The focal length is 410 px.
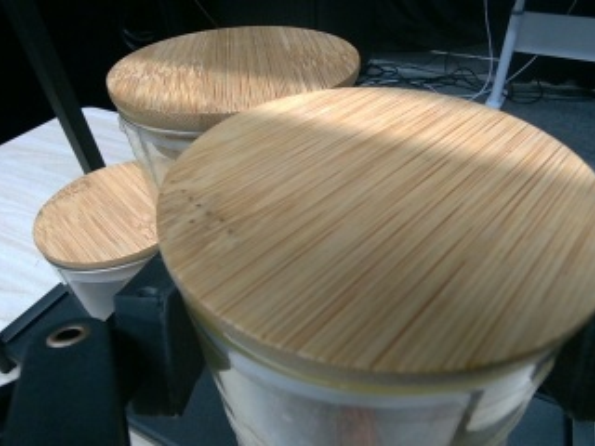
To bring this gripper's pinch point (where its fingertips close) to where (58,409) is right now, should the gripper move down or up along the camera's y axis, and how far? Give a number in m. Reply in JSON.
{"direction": "down", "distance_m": 0.017}

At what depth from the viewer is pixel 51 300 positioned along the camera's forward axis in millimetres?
252

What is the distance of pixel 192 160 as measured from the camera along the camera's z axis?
0.075 m

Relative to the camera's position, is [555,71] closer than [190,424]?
No

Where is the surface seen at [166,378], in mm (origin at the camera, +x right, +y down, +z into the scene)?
(-23, 27, 72)

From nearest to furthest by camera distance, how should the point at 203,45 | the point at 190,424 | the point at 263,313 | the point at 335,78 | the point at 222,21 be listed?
the point at 263,313 < the point at 335,78 < the point at 203,45 < the point at 190,424 < the point at 222,21

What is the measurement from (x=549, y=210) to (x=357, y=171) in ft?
0.104

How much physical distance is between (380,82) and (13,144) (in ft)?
5.641

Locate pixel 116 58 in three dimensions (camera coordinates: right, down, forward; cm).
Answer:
(-61.8, -56.3, 141.6)

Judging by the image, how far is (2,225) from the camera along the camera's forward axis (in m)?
0.341

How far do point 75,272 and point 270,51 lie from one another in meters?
0.108

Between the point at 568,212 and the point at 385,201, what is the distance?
0.029 m

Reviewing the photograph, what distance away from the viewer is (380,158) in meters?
0.074

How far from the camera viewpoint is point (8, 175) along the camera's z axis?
399 millimetres

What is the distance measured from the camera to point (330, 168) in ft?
0.237

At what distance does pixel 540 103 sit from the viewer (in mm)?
1693

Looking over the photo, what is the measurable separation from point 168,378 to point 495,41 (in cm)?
194.3

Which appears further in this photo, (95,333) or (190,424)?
(190,424)

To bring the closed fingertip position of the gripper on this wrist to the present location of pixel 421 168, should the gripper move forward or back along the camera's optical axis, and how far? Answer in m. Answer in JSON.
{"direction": "back", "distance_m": 0.040}

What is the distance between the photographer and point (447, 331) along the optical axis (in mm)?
48

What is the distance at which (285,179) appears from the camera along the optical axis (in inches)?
2.76

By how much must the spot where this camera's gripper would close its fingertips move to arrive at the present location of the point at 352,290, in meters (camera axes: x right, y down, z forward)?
(-0.009, 0.002, -0.059)

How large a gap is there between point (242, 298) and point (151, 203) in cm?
13.4

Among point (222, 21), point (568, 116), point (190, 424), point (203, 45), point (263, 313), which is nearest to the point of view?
point (263, 313)

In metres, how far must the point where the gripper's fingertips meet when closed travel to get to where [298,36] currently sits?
0.069

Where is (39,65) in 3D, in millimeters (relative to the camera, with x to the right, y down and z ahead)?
(-128, -79, 209)

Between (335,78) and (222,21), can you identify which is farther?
(222,21)
